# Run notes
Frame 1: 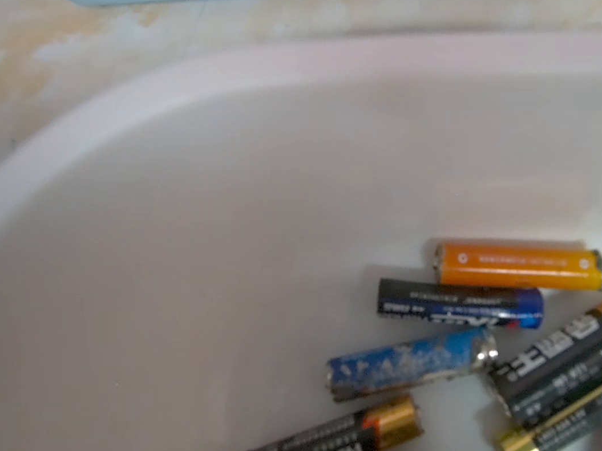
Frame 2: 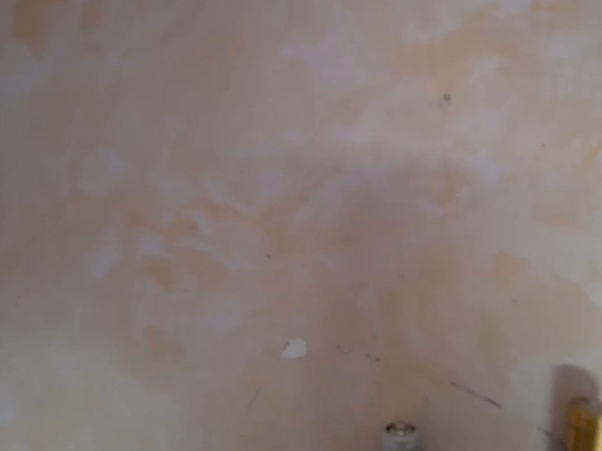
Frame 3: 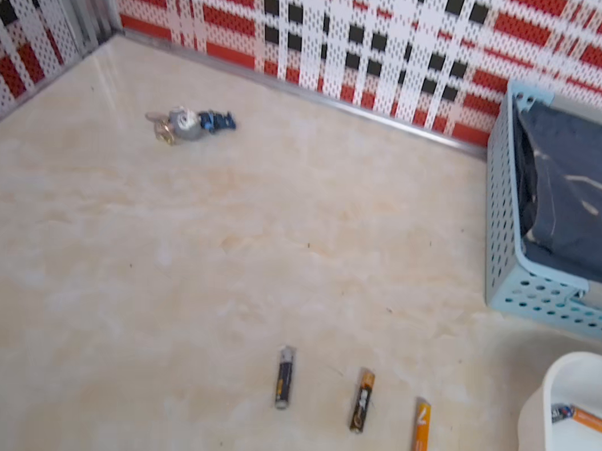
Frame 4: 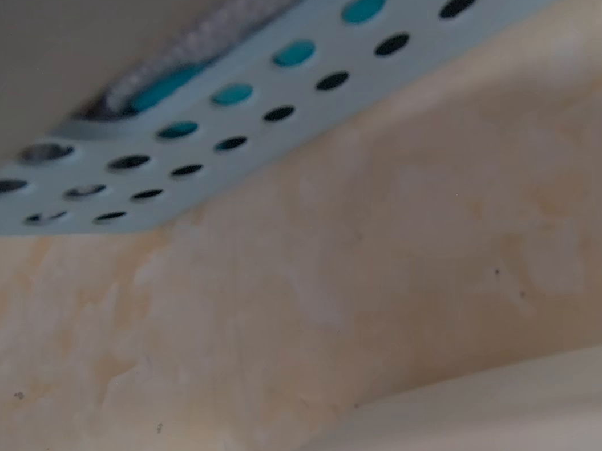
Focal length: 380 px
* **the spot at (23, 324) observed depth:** 18.9 cm
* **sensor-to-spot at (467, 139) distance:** 9.4 cm
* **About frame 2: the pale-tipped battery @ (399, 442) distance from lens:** 8.8 cm
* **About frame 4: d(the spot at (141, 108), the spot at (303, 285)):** 6.1 cm
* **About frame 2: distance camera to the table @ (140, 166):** 12.0 cm
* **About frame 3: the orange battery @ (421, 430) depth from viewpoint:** 27.0 cm
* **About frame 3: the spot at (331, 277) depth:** 36.7 cm
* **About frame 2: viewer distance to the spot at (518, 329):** 8.4 cm
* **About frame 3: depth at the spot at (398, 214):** 42.2 cm
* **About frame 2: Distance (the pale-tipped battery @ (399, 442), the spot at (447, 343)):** 2.6 cm
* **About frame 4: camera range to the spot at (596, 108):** 7.9 cm
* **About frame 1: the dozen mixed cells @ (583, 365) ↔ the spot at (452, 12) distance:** 10.5 cm
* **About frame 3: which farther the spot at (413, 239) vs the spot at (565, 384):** the spot at (413, 239)
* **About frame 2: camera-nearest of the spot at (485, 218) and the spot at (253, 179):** the spot at (485, 218)
